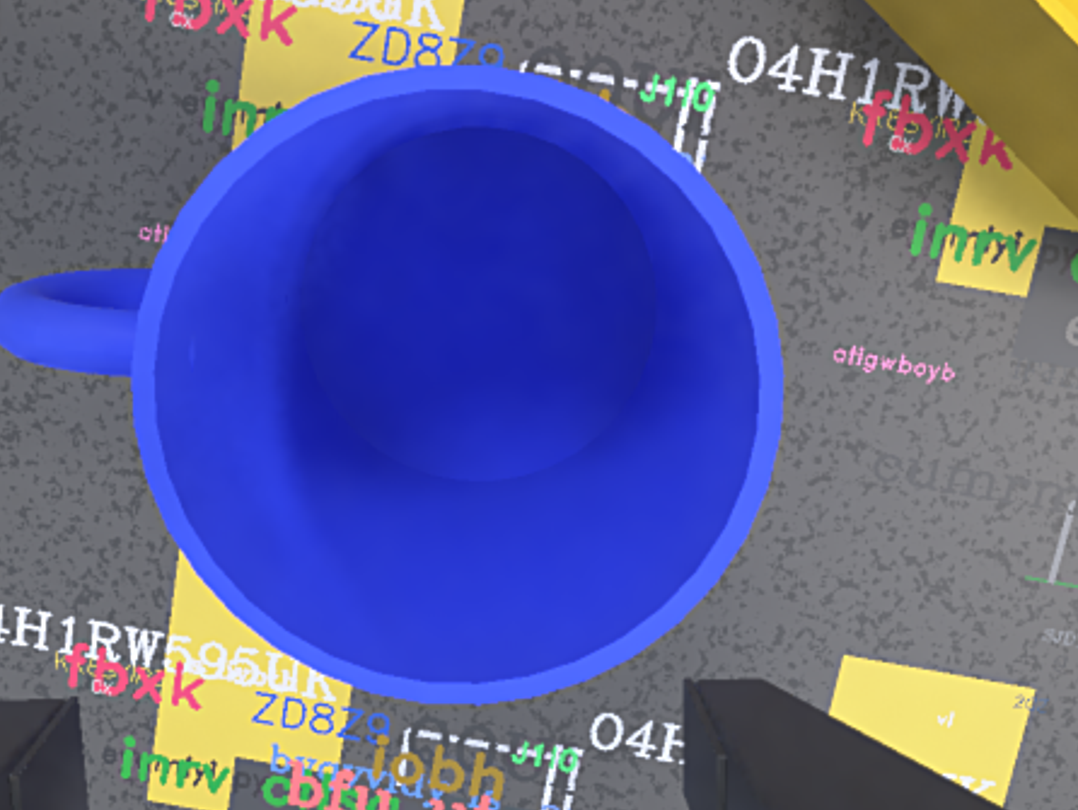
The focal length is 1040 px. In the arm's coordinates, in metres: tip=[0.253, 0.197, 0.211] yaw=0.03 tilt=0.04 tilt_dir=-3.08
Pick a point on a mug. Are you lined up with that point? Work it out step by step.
Mug: at (443, 380)
Going straight down, the gripper lands at: (449, 451)
Offset right in the picture ~ -0.001 m
Offset up in the picture ~ 0.016 m
Picture right, in the arm's axes = (cos(yaw), sin(yaw)) = (cos(0.03), sin(0.03)) = (1.000, 0.030)
Picture up, in the arm's axes = (-sin(yaw), cos(yaw)) = (-0.030, 1.000)
Move = offset right * picture right + offset up * picture up = -0.001 * (1.000, 0.030) + 0.016 * (-0.030, 1.000) = (-0.001, 0.016) m
New position = tip + move = (0.253, 0.197) + (-0.001, 0.016) = (0.252, 0.213) m
Length of the move = sqrt((-0.001)**2 + 0.016**2) = 0.016 m
Lined up (within 0.02 m)? 0.016 < 0.02, so yes
